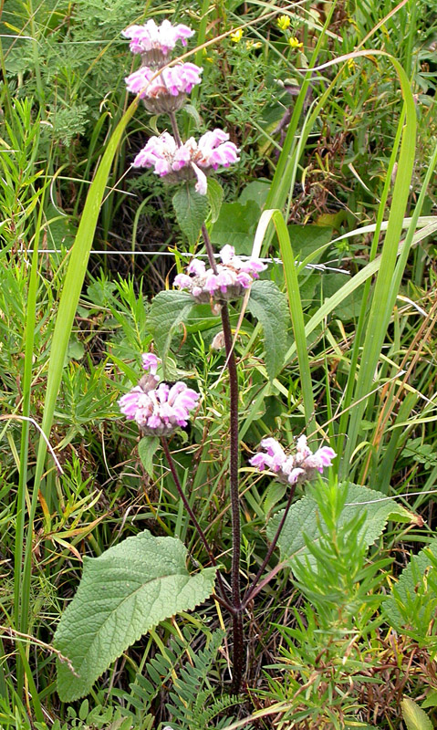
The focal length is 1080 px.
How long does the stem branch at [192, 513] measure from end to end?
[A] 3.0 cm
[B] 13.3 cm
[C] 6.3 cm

[B] 13.3 cm

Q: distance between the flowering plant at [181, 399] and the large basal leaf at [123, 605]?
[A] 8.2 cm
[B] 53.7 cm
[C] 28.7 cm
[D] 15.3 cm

[D] 15.3 cm

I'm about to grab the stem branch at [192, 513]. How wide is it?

0.4 cm

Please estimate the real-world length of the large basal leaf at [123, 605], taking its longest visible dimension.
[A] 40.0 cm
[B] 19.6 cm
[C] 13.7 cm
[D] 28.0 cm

[C] 13.7 cm

